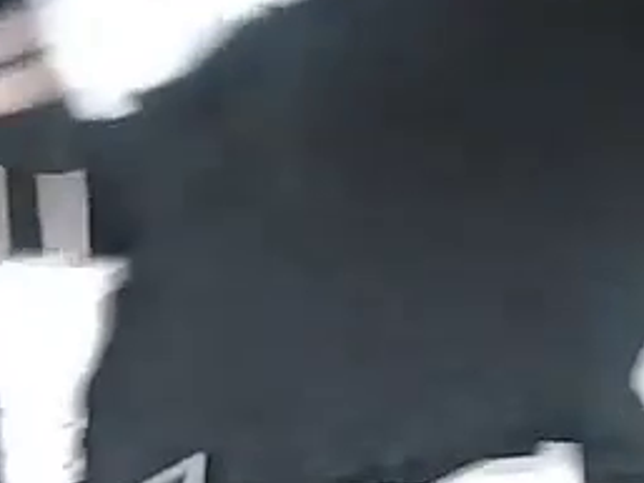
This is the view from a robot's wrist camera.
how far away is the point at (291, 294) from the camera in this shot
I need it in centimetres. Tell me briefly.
The depth of the point at (291, 294) is 17.6 centimeters.
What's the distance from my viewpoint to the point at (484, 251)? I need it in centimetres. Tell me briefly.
The point at (484, 251) sits 17.4 centimeters from the camera.
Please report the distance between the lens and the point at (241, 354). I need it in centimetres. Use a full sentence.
The image puts the point at (241, 354) at a depth of 17.8 centimeters.
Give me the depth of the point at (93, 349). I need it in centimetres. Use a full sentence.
The distance between the lens and the point at (93, 349) is 17.4 centimeters.
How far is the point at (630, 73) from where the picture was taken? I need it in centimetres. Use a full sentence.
From the viewpoint of this photo, the point at (630, 73) is 16.8 centimeters away.
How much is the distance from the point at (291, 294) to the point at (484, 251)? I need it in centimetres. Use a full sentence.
The distance of the point at (291, 294) from the point at (484, 251) is about 3.0 centimeters.
